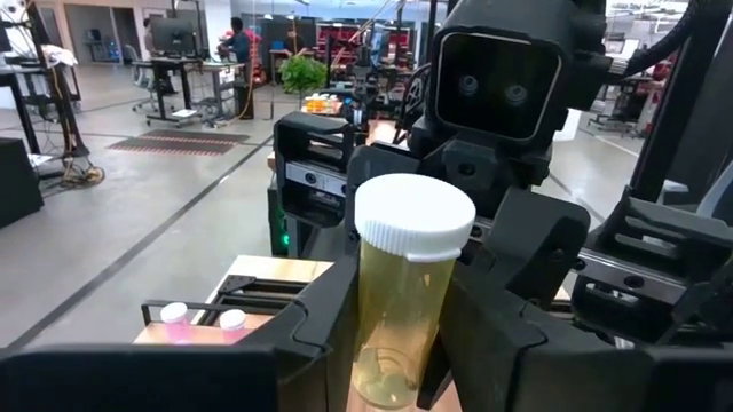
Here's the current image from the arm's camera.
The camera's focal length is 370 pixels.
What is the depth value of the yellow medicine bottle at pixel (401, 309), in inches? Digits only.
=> 3.5
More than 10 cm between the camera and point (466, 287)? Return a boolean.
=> False
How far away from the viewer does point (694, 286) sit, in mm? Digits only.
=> 141
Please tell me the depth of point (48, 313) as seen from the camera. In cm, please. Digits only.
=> 181.1
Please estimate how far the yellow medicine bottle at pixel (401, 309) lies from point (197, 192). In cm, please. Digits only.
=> 344.2
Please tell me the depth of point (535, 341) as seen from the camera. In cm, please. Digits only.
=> 6.1
